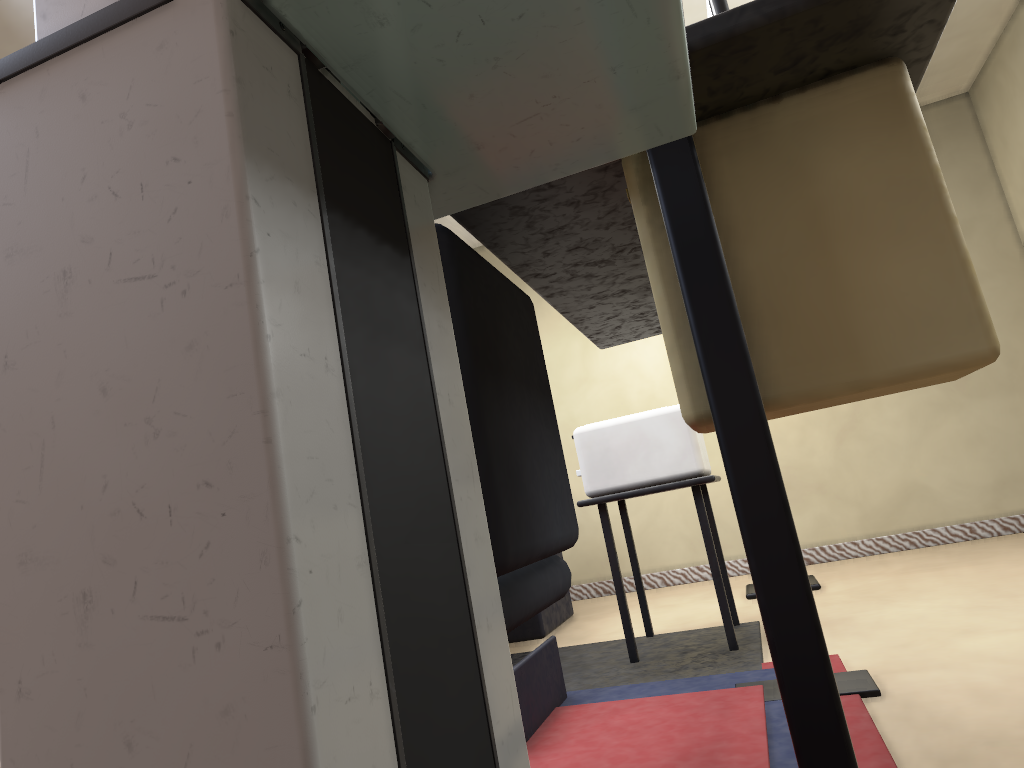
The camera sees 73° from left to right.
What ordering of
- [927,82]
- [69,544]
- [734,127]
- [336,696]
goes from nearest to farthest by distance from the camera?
[336,696] < [69,544] < [734,127] < [927,82]

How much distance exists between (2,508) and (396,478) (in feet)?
0.677

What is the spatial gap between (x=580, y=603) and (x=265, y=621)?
4.483 meters

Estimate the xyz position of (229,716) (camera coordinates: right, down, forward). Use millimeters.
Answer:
(-125, 147, 306)

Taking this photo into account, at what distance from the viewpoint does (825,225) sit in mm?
888

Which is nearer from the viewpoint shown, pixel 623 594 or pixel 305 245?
pixel 305 245

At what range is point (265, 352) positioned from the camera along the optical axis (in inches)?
12.97

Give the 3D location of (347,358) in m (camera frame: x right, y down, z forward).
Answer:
(-0.095, -0.015, 0.398)

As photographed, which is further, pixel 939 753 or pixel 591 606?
pixel 591 606

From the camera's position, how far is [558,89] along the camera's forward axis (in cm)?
52.8

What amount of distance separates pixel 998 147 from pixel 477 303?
4.525 m

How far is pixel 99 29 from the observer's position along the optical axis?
1.268ft

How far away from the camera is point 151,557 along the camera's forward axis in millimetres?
330

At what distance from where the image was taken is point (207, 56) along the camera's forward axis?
0.361m

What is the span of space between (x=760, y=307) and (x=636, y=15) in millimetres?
520

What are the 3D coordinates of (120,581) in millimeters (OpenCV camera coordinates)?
(-189, 95, 334)

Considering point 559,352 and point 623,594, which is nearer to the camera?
point 623,594

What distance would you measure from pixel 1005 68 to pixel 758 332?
4.204 metres

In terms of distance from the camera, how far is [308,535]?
326 millimetres

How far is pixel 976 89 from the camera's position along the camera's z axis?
4271 mm

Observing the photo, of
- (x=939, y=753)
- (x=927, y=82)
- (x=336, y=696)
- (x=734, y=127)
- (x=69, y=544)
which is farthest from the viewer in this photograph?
(x=927, y=82)

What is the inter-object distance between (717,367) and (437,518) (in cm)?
47.9

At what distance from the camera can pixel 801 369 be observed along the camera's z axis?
87.4cm
